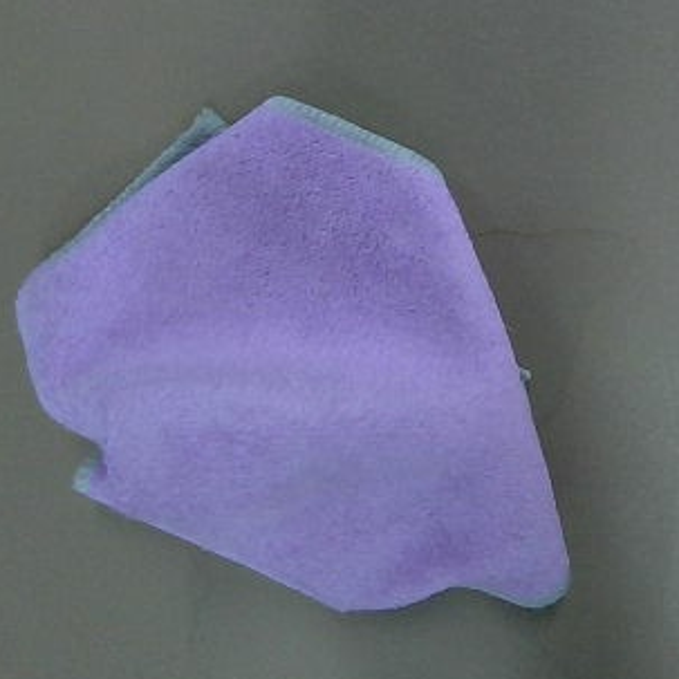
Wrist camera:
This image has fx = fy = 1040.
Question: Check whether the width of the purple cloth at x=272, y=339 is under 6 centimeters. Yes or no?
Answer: No

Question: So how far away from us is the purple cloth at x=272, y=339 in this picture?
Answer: It's roughly 30.6 centimeters from the lens.

